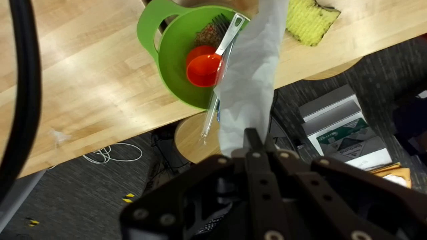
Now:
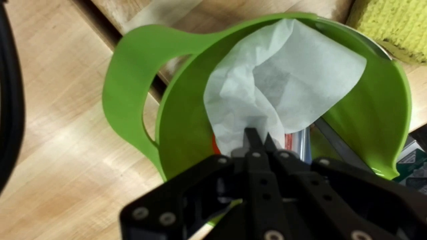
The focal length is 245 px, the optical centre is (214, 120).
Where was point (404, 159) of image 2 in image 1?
[348, 124]
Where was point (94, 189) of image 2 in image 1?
[114, 80]
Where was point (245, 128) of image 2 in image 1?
moved
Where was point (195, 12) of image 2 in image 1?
out of view
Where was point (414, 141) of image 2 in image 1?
[359, 111]
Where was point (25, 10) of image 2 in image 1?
out of view
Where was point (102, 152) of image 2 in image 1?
[123, 58]
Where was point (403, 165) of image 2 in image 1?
[345, 128]
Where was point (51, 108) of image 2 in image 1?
[99, 25]
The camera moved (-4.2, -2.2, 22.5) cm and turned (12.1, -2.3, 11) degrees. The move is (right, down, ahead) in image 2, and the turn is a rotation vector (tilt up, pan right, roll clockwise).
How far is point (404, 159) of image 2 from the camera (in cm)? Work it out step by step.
In image 1: (348, 124)
Lens distortion: small
Without the rotation = (348, 124) rotated by (-12.1, 2.3, -11) degrees = (366, 149)
Disparity in x = 366 − 404 = -38 px
Pixels from centre = 366 − 214 = 152 px
Depth = (focal length × move right − pixels from centre × move ahead) ÷ disparity = (245 × (-4.2) − 152 × 22.5) ÷ (-38) = (-1029 − 3420) ÷ (-38) = -4449 ÷ (-38) = 117.1 cm
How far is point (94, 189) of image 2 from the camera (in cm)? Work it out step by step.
In image 1: (114, 80)
Lens distortion: small
Without the rotation = (114, 80) rotated by (-12.1, 2.3, -11) degrees = (125, 150)
Disparity in y = 150 − 189 = -39 px
Pixels from centre = 150 − 120 = 30 px
Depth = (focal length × move down − pixels from centre × move ahead) ÷ disparity = (245 × (-2.2) − 30 × 22.5) ÷ (-39) = (-539 − 675) ÷ (-39) = -1214 ÷ (-39) = 31.1 cm
